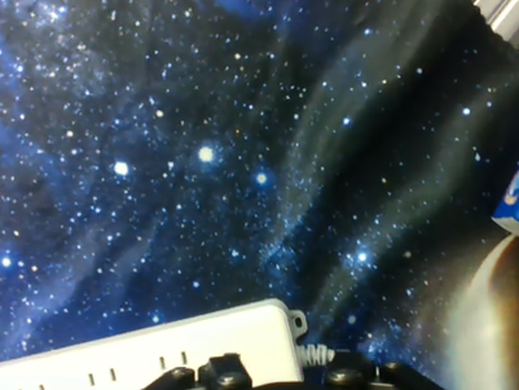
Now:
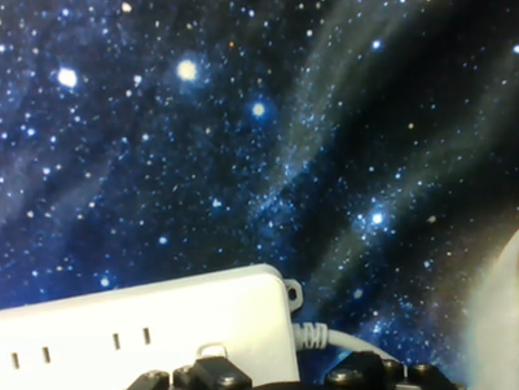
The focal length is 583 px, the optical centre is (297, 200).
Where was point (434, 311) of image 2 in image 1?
[418, 332]
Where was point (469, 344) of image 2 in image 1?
[452, 357]
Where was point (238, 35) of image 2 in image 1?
[242, 124]
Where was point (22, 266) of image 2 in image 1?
[96, 310]
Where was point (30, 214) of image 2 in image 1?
[99, 270]
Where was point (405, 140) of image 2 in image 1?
[380, 192]
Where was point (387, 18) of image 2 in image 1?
[353, 100]
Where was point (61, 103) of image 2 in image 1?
[117, 187]
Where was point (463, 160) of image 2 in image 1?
[428, 204]
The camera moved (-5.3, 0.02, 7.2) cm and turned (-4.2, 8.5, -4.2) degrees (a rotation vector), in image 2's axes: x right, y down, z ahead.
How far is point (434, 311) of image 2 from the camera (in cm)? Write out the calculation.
Match in image 1: (418, 332)
Lens distortion: small
Corrected for the turn = (418, 332) rotated by (4.2, -8.5, 4.2) degrees = (321, 291)
Disparity in x = 321 - 434 = -113 px
Pixels from centre = 321 - 297 = 24 px
Depth = (focal length * move right - pixels from centre * move ahead) / disparity = (583 * (-5.3) - 24 * 7.2) / (-113) = (-3089.9 - 172.8) / (-113) = -3262.7 / (-113) = 28.9 cm
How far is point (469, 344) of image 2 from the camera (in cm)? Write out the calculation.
Match in image 1: (452, 357)
Lens distortion: small
Corrected for the turn = (452, 357) rotated by (4.2, -8.5, 4.2) degrees = (351, 316)
Disparity in x = 351 - 469 = -118 px
Pixels from centre = 351 - 297 = 54 px
Depth = (focal length * move right - pixels from centre * move ahead) / disparity = (583 * (-5.3) - 54 * 7.2) / (-118) = (-3089.9 - 388.8) / (-118) = -3478.7 / (-118) = 29.5 cm
